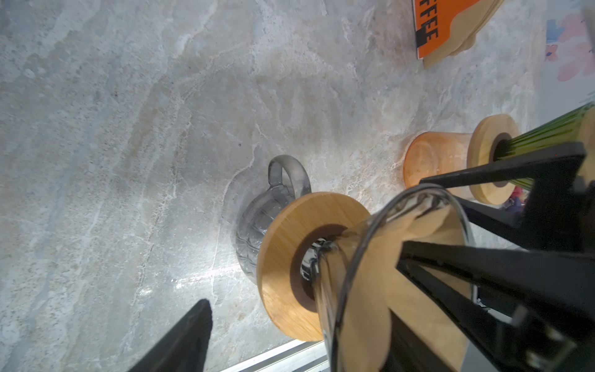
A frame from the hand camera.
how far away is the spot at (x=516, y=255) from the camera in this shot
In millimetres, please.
approx. 91 millimetres
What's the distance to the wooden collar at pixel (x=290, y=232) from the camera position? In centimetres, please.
approx. 13.5 centimetres
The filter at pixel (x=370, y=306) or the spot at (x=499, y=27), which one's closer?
the filter at pixel (x=370, y=306)
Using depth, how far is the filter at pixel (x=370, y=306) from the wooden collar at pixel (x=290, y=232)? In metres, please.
approx. 0.072 metres
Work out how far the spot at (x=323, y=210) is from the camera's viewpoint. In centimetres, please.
approx. 14.3 centimetres
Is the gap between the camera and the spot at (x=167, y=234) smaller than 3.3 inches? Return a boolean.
false
